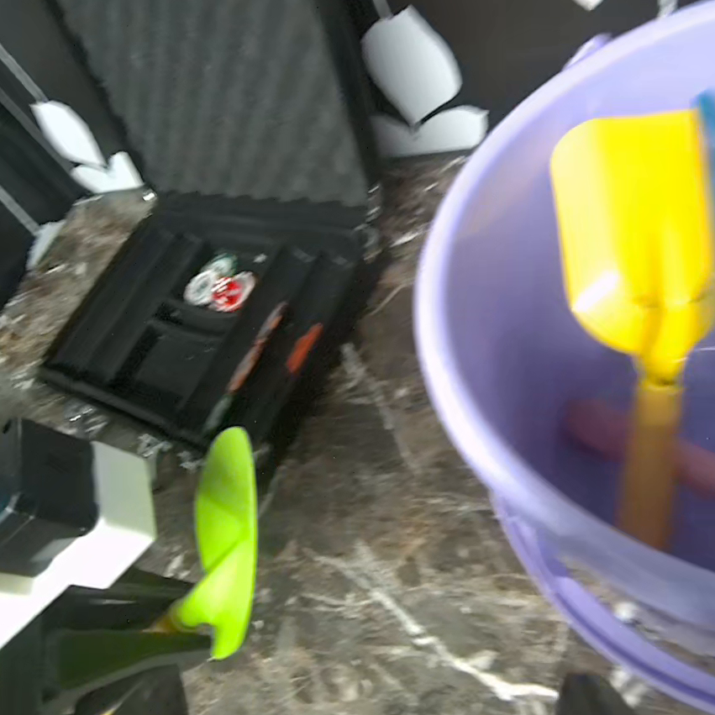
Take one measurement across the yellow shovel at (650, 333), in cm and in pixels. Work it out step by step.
Physical span ≈ 15.0 cm
Edge pixels: (623, 117), (671, 499)
Span in pixels = √((671 − 623)² + (499 − 117)²) = 385 px
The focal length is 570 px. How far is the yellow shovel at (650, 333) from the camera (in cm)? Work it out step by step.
Depth = focal length × physical span / span in pixels = 570 × 15.0 / 385 = 22.2 cm
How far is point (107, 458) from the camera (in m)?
0.176
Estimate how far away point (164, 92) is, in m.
0.489
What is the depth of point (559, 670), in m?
0.279
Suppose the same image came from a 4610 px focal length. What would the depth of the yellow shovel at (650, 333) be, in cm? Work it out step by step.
Depth = focal length × physical span / span in pixels = 4610 × 15.0 / 385 = 179.6 cm
